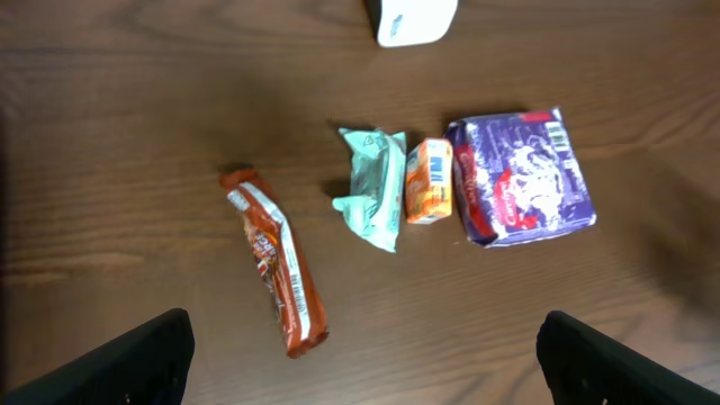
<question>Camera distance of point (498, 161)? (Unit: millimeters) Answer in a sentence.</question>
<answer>Along the camera's viewing axis, point (498, 161) is 346 millimeters out.</answer>
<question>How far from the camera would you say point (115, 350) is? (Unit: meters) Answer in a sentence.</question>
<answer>In camera coordinates, point (115, 350) has a depth of 0.073 meters.</answer>
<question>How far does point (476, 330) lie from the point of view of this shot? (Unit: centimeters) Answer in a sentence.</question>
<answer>The range from the camera to point (476, 330) is 36.3 centimeters.</answer>
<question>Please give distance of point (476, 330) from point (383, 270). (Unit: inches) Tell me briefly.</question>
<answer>Straight-line distance, point (476, 330) to point (383, 270): 4.4 inches.</answer>
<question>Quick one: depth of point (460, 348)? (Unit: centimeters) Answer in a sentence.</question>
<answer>The estimated depth of point (460, 348) from the camera is 35.5 centimeters.</answer>
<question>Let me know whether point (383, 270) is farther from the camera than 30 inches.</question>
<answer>No.</answer>
